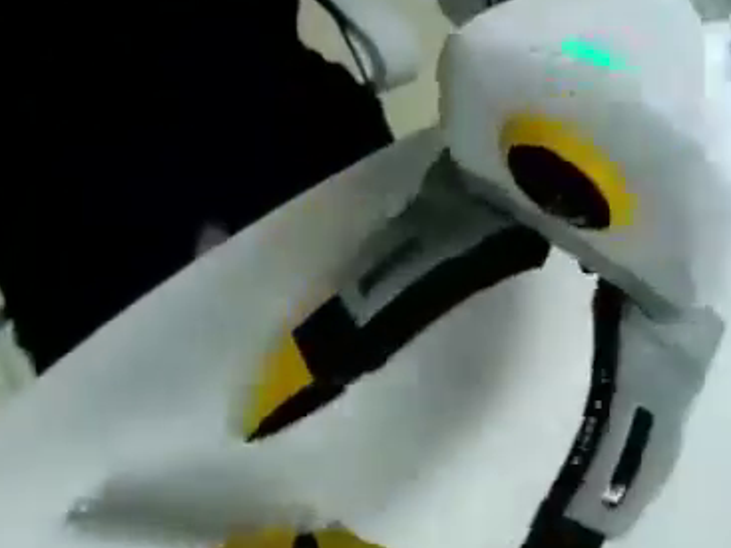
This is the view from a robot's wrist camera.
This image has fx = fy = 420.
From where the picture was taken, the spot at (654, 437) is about 3.3 inches away.
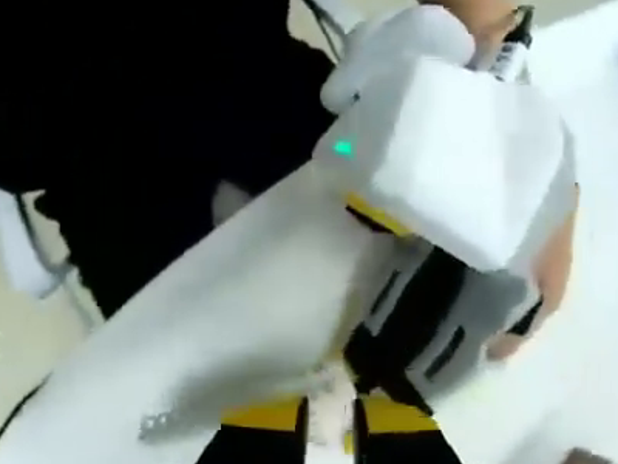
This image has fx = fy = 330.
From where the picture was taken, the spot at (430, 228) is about 3.4 inches away.
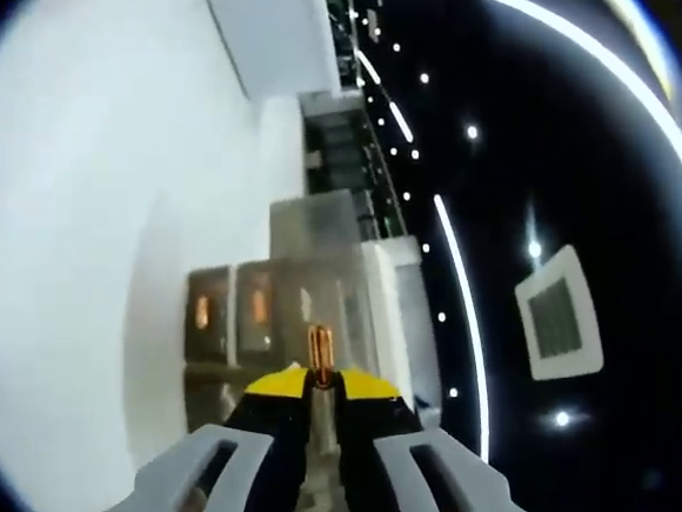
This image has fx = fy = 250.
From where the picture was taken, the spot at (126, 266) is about 6.5 inches away.
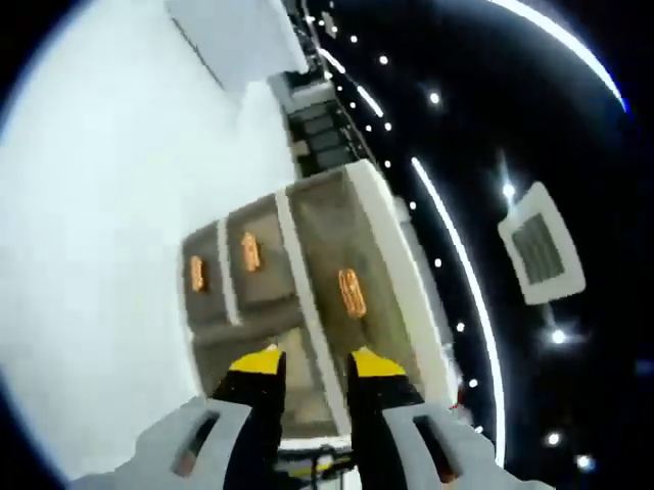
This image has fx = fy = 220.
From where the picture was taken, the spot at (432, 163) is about 124.0 inches away.
